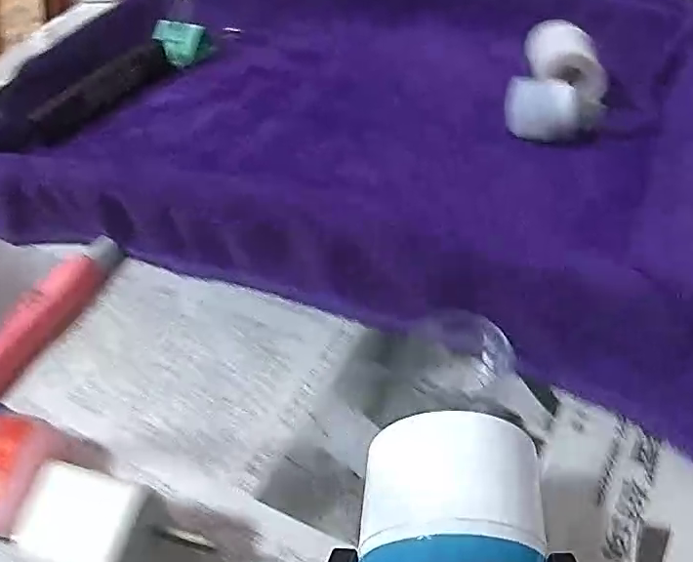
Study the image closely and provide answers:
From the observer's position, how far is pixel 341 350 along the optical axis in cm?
16.8

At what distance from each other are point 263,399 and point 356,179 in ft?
0.299

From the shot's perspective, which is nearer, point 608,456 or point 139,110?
point 608,456

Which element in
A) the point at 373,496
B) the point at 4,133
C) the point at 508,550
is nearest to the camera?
the point at 508,550

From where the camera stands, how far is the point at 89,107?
289 millimetres

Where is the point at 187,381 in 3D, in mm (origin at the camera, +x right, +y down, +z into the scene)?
(-46, 27, 168)

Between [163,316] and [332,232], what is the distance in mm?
69

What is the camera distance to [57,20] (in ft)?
1.609

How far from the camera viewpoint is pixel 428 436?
0.108 m

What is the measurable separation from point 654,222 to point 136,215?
152mm

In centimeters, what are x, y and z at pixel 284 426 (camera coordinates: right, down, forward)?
(-1.7, 3.7, 15.3)

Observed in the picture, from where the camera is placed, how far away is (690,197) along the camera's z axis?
0.145 metres

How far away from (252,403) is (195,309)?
43mm

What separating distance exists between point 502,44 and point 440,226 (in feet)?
0.609

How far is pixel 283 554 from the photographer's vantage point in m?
0.127

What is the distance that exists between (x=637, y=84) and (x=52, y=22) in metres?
0.504

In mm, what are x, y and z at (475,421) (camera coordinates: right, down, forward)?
(24, 26, 109)

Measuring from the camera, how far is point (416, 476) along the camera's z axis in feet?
0.334

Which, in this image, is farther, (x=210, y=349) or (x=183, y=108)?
(x=183, y=108)

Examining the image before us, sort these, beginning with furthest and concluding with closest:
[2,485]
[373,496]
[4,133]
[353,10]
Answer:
[353,10] → [4,133] → [2,485] → [373,496]

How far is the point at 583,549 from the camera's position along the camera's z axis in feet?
0.384

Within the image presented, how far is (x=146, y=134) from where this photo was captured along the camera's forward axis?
0.873 feet

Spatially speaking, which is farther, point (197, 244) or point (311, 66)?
point (311, 66)
